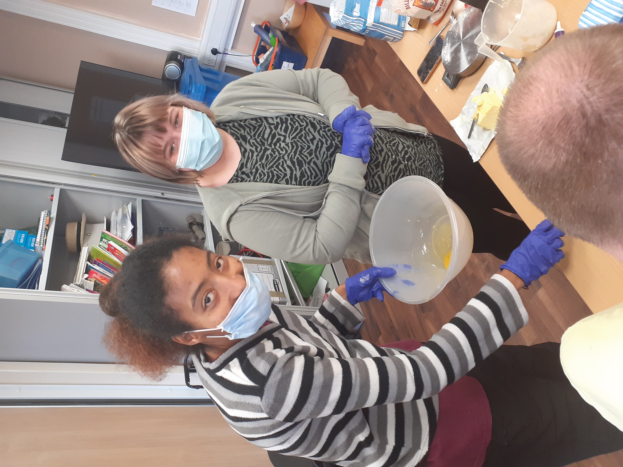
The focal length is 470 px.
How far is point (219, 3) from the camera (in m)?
2.071
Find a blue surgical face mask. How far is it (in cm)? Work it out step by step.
Pixel: (246, 310)
Edge pixels: (227, 338), (264, 283)
Size in pixels = sqrt((264 - 227)^2 + (338 - 283)^2) = 66 px
Real size ≈ 12.0 cm
Depth = focal length * real size / size in pixels = 470 * 12.0 / 66 = 85.5 cm
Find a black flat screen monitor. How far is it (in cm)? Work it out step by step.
Pixel: (102, 113)
Edge pixels: (78, 161), (122, 70)
Size in pixels = sqrt((122 - 78)^2 + (161 - 70)^2) = 101 px
Real size ≈ 40.1 cm
Depth = focal length * real size / size in pixels = 470 * 40.1 / 101 = 186.6 cm
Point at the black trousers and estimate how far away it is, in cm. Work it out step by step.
Pixel: (480, 202)
Edge pixels: (438, 136), (511, 252)
Size in pixels = sqrt((511 - 438)^2 + (252 - 136)^2) = 137 px
Real size ≈ 33.5 cm
Depth = focal length * real size / size in pixels = 470 * 33.5 / 137 = 114.9 cm
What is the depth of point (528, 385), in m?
0.896
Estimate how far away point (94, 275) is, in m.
1.641
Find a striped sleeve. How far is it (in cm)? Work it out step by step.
Pixel: (393, 371)
Edge pixels: (263, 408), (526, 315)
Size in pixels = sqrt((526 - 263)^2 + (408 - 315)^2) = 279 px
Real size ≈ 47.4 cm
Depth = focal length * real size / size in pixels = 470 * 47.4 / 279 = 79.8 cm
